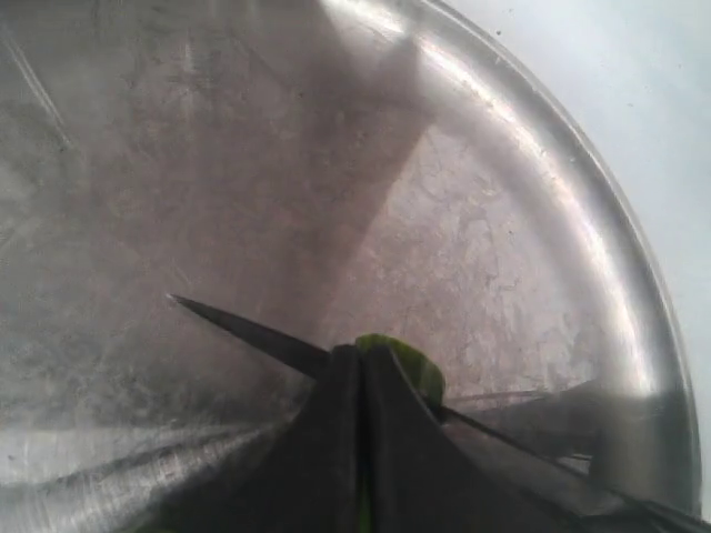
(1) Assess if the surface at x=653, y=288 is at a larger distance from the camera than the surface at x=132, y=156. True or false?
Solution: True.
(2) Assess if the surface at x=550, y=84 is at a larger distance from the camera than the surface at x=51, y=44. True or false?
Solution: True.
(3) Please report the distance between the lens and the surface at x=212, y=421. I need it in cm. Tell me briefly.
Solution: 13.3 cm.
